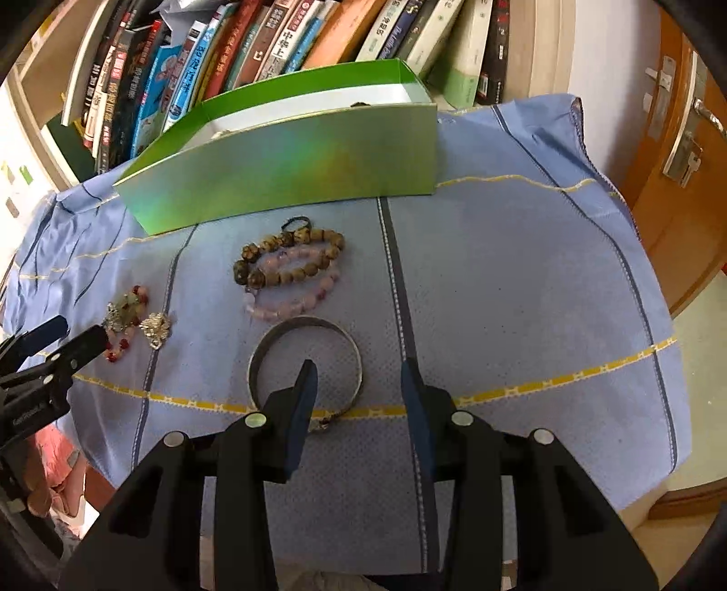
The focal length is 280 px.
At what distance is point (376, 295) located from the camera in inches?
6.17

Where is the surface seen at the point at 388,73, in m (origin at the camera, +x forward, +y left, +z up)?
(0.261, -0.035, 0.273)

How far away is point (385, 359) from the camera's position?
13.6cm

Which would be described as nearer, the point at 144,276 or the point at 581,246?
the point at 581,246

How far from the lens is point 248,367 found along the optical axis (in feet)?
0.45

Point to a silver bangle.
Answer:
[359,364]

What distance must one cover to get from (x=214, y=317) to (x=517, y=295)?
18.5 centimetres

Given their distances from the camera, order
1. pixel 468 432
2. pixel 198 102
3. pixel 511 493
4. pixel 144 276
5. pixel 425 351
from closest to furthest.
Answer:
1. pixel 468 432
2. pixel 511 493
3. pixel 425 351
4. pixel 144 276
5. pixel 198 102

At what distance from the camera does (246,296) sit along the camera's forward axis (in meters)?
0.17

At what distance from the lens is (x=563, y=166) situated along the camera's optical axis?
20.1 centimetres

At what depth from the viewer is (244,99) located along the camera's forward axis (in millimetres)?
282

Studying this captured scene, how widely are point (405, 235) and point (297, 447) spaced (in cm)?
14.3

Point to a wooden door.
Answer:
(682, 137)

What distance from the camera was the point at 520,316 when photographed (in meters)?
0.14

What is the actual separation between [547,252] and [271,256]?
0.19 metres

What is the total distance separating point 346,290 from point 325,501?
0.370ft

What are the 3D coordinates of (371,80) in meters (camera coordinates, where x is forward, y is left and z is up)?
(0.271, -0.015, 0.267)

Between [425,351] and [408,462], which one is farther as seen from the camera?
[425,351]

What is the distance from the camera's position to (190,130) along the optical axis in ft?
0.88
